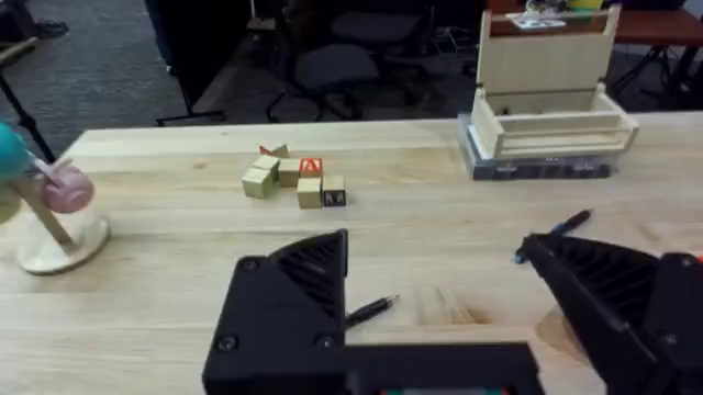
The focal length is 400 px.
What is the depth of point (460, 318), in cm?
39.8
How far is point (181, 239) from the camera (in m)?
0.49
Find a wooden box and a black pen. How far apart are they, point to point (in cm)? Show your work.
Wooden box: at (523, 120), depth ≈ 52.9 cm
Black pen: at (385, 303), depth ≈ 40.9 cm
Gap across the image ≈ 28.7 cm
Depth gap = 52.9 − 40.9 = 12.0 cm
Straight-line distance = √(gap across the image² + depth gap²) = √(28.7² + 12.0²) = 31.1 cm
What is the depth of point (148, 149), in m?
0.63
